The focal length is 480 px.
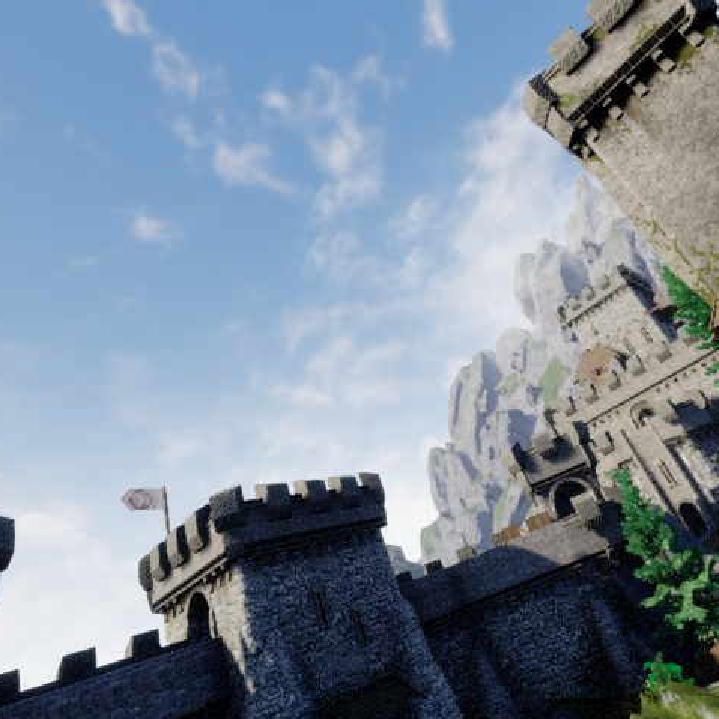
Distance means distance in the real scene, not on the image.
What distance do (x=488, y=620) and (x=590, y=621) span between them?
21.2ft

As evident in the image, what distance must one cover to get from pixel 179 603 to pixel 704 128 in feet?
113

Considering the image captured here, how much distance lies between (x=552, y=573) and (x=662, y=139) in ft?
87.9

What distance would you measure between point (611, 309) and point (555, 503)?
3597cm

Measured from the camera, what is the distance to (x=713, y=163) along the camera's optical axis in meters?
16.7

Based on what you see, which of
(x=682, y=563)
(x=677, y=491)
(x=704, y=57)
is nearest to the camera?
(x=704, y=57)

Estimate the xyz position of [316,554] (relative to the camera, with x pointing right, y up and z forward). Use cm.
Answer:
(-223, -1078, 2769)

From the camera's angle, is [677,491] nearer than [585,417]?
Yes

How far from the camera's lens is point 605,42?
19.6 m

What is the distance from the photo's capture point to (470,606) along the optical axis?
3277cm

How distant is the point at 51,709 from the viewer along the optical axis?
2053 cm

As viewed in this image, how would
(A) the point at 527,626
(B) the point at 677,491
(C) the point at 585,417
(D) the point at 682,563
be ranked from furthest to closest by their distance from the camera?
(C) the point at 585,417 → (B) the point at 677,491 → (A) the point at 527,626 → (D) the point at 682,563

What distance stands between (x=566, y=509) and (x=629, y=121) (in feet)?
104

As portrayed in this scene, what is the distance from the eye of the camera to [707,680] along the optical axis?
2318 cm

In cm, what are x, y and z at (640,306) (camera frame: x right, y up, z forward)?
(3807, 726, 6165)

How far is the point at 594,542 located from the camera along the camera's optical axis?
31.3 meters

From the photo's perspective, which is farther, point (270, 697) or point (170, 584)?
point (170, 584)

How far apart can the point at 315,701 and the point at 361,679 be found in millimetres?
2927

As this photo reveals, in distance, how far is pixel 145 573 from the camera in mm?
31476

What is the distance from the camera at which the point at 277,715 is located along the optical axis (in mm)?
21841

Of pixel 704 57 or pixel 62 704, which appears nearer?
pixel 704 57

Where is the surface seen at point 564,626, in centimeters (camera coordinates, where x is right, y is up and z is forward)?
(1332, -1709, 3072)

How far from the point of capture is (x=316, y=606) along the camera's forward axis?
85.1ft
